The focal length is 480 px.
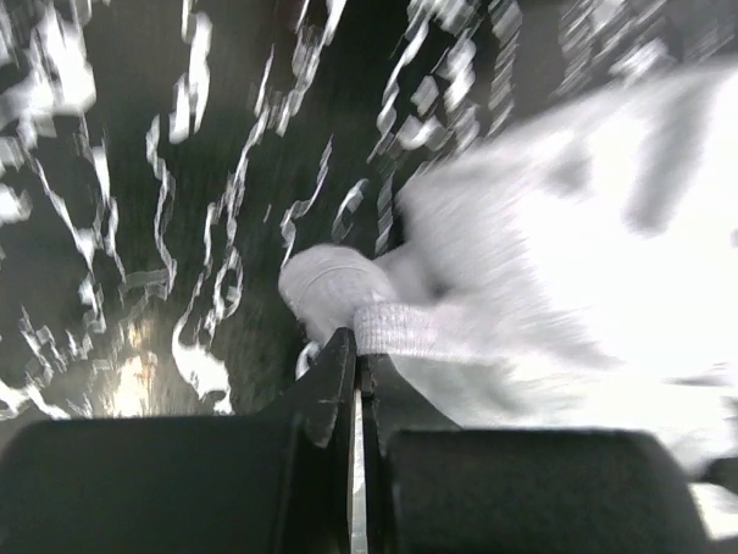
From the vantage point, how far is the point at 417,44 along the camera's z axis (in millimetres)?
243

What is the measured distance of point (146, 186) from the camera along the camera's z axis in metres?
0.20

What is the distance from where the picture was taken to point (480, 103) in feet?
0.81

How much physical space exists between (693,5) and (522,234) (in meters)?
0.24

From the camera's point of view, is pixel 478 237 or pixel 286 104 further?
pixel 286 104

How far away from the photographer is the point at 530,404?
18.2 cm

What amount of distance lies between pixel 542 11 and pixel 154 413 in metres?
0.28

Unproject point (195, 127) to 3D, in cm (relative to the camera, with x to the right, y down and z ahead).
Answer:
(-7.7, -6.6, 21.1)

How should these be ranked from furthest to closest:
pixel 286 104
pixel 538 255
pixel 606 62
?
pixel 606 62 > pixel 286 104 > pixel 538 255

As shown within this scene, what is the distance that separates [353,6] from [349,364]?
0.20 meters

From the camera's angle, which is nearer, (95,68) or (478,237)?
(478,237)

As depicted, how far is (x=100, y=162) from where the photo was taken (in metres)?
0.20

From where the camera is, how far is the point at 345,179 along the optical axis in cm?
22.6

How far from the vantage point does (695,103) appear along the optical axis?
21.1cm

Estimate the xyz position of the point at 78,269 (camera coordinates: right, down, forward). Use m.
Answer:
(-0.119, -0.003, 0.193)

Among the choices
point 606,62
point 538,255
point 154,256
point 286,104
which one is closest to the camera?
point 538,255

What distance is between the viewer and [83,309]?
0.631ft

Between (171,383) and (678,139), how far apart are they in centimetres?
24.1

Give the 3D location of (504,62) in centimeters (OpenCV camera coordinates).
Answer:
(7.2, -11.4, 25.4)

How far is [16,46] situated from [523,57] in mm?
240

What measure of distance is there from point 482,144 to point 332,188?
0.265 ft

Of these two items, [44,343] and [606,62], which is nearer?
[44,343]

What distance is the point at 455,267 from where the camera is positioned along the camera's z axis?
18.2 centimetres
